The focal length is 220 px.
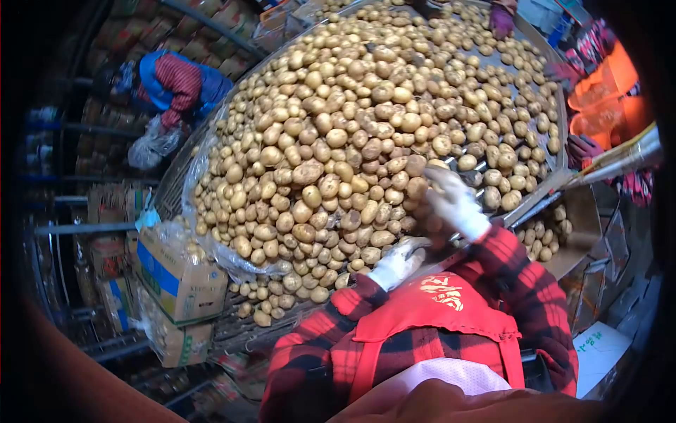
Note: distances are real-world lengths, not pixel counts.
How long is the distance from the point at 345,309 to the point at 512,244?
33.2 cm

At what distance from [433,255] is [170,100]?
123.7 cm

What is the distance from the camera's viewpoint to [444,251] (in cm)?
51.9

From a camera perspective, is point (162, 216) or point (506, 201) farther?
point (162, 216)

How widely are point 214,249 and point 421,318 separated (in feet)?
2.006

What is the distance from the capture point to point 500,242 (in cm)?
29.0

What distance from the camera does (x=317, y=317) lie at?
0.400m

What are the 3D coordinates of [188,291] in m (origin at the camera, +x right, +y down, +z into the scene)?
(-0.508, 0.249, 0.570)

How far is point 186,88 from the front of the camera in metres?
0.634

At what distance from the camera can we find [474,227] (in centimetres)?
33.0

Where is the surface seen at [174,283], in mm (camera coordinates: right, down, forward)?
(-552, 222, 545)

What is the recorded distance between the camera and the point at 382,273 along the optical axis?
0.415 m

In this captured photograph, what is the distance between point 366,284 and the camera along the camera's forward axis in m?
0.398

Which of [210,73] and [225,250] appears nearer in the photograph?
[225,250]

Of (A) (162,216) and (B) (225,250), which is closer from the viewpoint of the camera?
(B) (225,250)

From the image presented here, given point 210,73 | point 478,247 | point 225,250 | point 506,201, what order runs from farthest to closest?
point 210,73 → point 225,250 → point 506,201 → point 478,247

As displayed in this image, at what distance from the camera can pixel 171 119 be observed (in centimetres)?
70.5

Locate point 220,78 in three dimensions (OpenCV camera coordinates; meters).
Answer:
(-0.632, -0.741, 0.843)

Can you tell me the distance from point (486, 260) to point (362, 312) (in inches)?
10.12

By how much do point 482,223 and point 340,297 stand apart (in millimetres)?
308

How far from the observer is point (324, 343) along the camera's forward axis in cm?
36.8

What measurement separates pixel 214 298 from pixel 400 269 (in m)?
0.696

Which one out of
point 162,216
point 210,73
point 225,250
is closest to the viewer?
point 225,250
